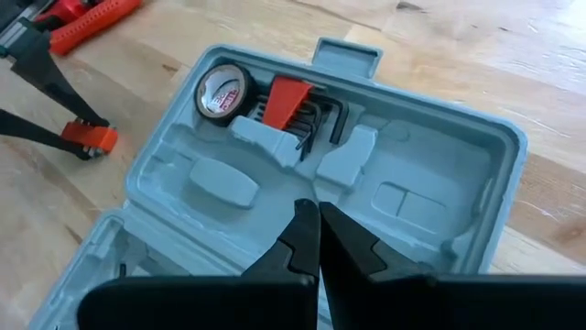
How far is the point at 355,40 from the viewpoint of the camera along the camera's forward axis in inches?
8.48

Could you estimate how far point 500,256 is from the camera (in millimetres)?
148

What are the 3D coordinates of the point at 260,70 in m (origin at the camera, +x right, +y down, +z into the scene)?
(-0.023, -0.065, 0.204)

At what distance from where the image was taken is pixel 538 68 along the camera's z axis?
176 mm

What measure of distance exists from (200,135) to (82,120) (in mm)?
109

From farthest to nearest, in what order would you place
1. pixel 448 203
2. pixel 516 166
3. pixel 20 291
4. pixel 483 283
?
pixel 20 291
pixel 448 203
pixel 516 166
pixel 483 283

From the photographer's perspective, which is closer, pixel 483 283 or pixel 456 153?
pixel 483 283

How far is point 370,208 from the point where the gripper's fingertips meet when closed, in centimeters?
6.6

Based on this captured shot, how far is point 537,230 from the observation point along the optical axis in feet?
0.48

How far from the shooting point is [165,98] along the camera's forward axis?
242 mm

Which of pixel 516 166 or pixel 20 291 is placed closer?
pixel 516 166

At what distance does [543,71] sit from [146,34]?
312 mm

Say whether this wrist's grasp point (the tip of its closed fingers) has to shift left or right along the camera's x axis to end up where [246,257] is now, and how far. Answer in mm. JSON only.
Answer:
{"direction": "left", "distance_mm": 36}

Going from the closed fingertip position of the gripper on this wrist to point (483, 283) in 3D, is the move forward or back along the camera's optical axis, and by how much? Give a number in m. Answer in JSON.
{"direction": "back", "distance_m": 0.075}

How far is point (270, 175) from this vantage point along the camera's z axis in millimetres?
188

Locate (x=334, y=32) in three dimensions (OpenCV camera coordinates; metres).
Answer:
(0.031, -0.100, 0.223)

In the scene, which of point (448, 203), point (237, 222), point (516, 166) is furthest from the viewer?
point (237, 222)

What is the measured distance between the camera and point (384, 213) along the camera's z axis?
16.4 centimetres

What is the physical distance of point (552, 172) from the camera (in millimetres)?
155

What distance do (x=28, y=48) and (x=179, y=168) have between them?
121 mm

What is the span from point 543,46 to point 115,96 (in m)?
0.32

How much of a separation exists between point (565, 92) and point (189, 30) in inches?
10.89

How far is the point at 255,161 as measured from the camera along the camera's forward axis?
7.63 inches

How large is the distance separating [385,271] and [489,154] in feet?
0.44

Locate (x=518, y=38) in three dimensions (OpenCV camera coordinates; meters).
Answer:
(0.142, -0.080, 0.185)

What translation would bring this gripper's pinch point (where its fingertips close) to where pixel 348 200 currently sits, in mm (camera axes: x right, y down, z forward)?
(21, 1, 61)
